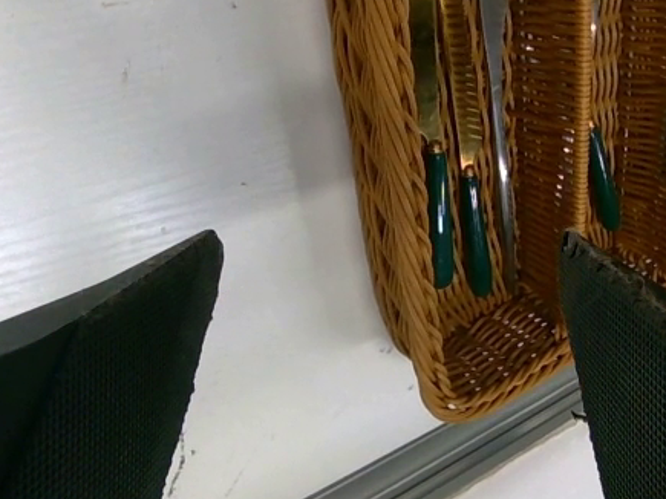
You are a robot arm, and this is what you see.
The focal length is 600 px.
What lateral correction lines the TCP up with the dark green handle at (473, 219)?
[A] right: 1.6 inches
[B] left: 1.6 inches
A

Report the distance the dark green handle at (473, 219) lies ahead of the fingertips along the gripper's heading.
[A] 4.2 inches
[B] 12.5 inches
[C] 21.4 inches
[D] 7.3 inches
A

